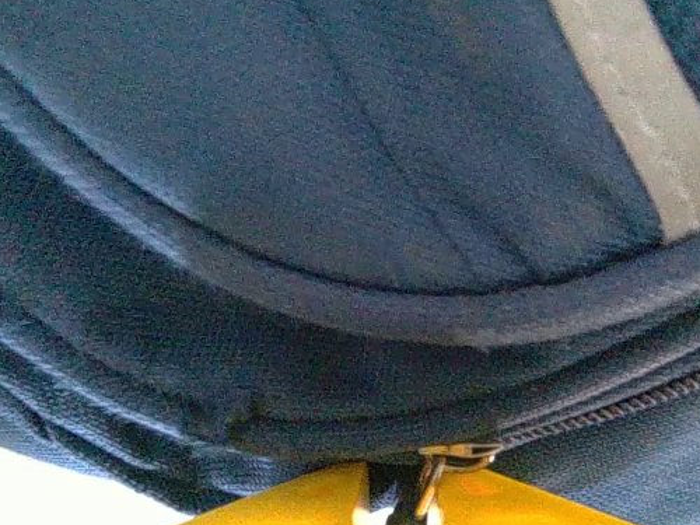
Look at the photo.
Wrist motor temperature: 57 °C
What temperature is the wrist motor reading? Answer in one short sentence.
The wrist motor temperature is 57 °C.
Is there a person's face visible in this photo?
No, there isn't.
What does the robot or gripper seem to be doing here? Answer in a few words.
Working a bag's zipper
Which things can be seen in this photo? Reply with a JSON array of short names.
["dark blue fabric bag", "zipper", "grey strip", "yellow gripper fingers"]
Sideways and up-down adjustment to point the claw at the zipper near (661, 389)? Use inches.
right by 1.5, then up by 0.9
